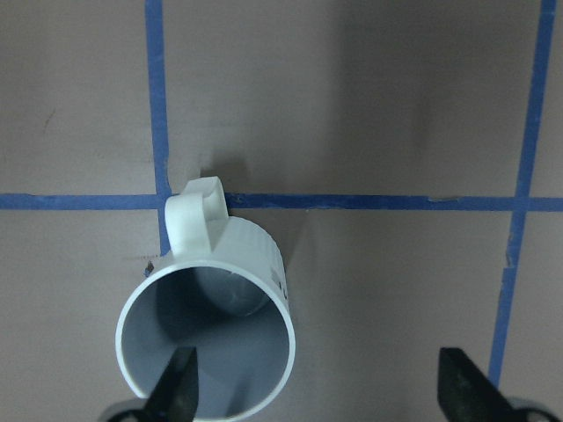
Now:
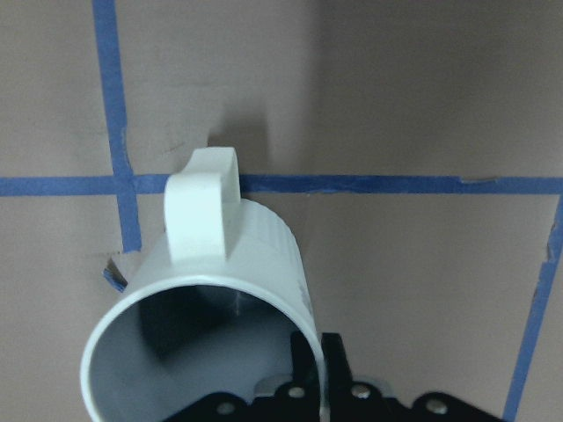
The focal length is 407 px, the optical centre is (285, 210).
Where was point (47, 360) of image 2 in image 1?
[94, 346]
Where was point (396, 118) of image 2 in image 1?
[375, 150]
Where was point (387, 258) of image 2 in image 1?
[372, 262]
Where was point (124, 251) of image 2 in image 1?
[161, 255]
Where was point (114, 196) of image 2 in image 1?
[156, 210]
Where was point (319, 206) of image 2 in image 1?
[316, 219]
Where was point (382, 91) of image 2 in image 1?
[363, 130]
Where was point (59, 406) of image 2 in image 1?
[100, 389]
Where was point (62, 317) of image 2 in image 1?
[109, 310]
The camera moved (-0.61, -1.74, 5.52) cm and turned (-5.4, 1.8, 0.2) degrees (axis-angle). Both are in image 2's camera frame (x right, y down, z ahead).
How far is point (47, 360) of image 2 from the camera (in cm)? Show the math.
Match in image 1: (94, 346)
Lens distortion: small
Without the rotation = (94, 346) rotated by (5.4, -1.8, -0.2) degrees = (84, 307)
Parallax in y = 307 - 360 = -53 px
Pixels from centre = 307 - 210 = 97 px
Depth = (focal length * move down - pixels from centre * move ahead) / parallax = (407 * (-1.74) - 97 * 5.52) / (-53) = (-708.18 - 535.44) / (-53) = -1243.62 / (-53) = 23.5 cm
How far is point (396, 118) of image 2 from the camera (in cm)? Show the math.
Match in image 1: (375, 150)
Lens distortion: small
Without the rotation = (375, 150) rotated by (5.4, -1.8, -0.2) degrees = (363, 110)
Parallax in x = 363 - 396 = -33 px
Pixels from centre = 363 - 285 = 78 px
Depth = (focal length * move right - pixels from centre * move ahead) / parallax = (407 * (-0.61) - 78 * 5.52) / (-33) = (-248.27 - 430.56) / (-33) = -678.83 / (-33) = 20.6 cm
